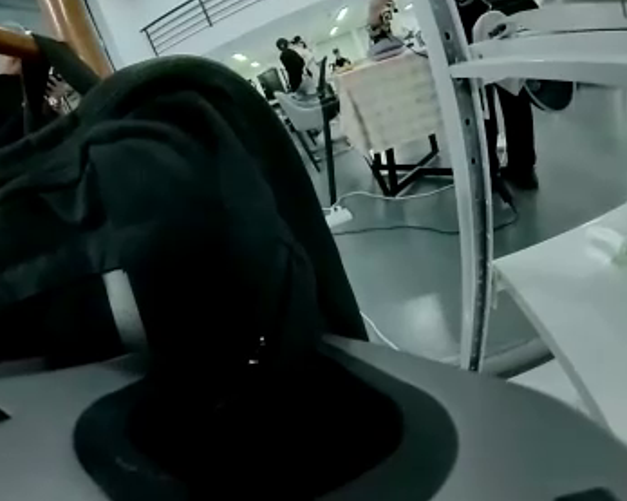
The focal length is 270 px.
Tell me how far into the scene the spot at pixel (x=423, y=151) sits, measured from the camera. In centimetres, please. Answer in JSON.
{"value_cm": 189.1}
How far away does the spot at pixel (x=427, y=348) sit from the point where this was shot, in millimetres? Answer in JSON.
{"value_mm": 836}
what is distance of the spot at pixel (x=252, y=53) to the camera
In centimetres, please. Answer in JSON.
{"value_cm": 429.4}
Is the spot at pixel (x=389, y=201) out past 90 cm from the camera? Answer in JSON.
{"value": true}
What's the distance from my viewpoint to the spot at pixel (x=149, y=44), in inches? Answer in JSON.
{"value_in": 156.5}
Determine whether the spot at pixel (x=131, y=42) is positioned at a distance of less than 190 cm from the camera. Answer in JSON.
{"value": false}
